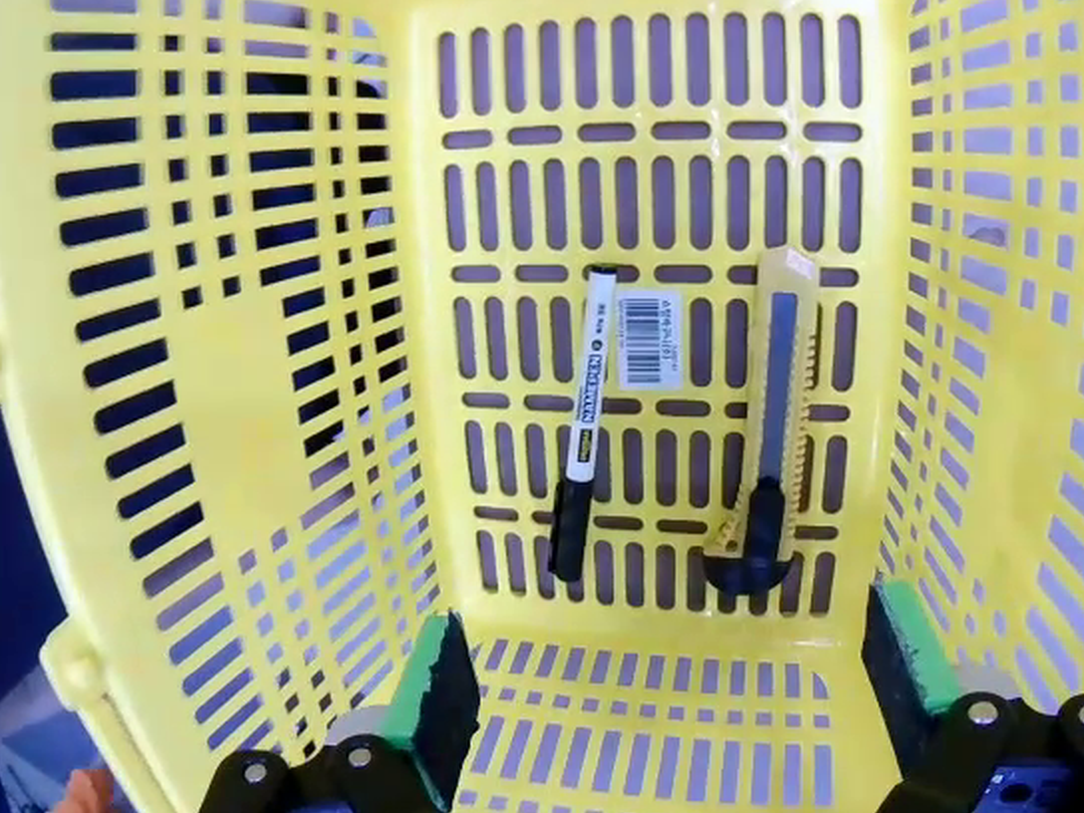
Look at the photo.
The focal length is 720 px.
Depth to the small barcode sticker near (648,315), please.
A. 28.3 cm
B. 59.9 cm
A
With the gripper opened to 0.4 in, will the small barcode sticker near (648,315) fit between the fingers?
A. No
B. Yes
A
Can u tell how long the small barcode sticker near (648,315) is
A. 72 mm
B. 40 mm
B
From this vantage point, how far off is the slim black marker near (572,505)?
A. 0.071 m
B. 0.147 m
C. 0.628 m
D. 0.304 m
D
